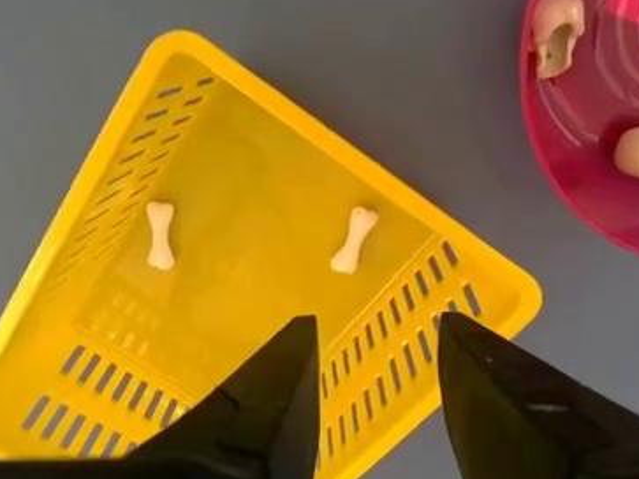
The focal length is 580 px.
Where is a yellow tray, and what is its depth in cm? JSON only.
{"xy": [122, 335], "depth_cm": 22.3}
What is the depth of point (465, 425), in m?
0.090
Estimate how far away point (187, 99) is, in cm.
16.1
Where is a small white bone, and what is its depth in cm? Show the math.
Location: (345, 261)
Endpoints: (340, 271), (367, 210)
Size in the image = √((367 − 340)² + (271 − 210)²) = 67 px
True size ≈ 2.4 cm
Distance from the camera = focal length × true size / size in the image = 580 × 2.4 / 67 = 20.8 cm
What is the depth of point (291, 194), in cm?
19.4
